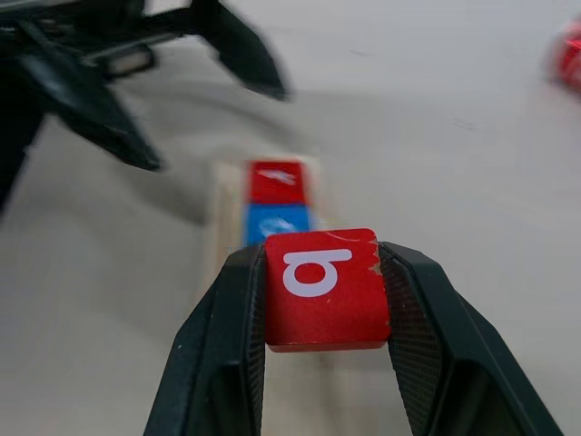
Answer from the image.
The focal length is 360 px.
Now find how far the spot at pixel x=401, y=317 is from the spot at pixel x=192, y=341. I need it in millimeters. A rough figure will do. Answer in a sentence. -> The estimated distance from the spot at pixel x=401, y=317 to the spot at pixel x=192, y=341 is 44 millimeters.
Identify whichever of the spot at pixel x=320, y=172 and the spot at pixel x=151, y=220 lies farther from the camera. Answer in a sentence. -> Checking the spot at pixel x=320, y=172 against the spot at pixel x=151, y=220, the farther from the camera turns out to be the spot at pixel x=320, y=172.
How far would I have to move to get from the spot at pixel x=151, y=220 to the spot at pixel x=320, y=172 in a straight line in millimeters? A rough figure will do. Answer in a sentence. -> As the crow flies, the spot at pixel x=151, y=220 to the spot at pixel x=320, y=172 is 97 millimeters.
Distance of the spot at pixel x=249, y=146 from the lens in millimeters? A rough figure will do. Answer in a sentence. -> The spot at pixel x=249, y=146 appears at a camera distance of 220 millimeters.
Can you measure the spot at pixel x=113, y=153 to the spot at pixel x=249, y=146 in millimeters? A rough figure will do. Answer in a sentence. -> The real-world distance between the spot at pixel x=113, y=153 and the spot at pixel x=249, y=146 is approximately 97 millimeters.
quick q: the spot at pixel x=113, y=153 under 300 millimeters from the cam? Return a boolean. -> true
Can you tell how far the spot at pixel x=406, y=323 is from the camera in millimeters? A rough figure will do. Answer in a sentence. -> The spot at pixel x=406, y=323 is at a depth of 75 millimeters.
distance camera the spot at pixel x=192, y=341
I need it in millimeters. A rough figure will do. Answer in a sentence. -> Seen from the camera, the spot at pixel x=192, y=341 lies at a depth of 63 millimeters.
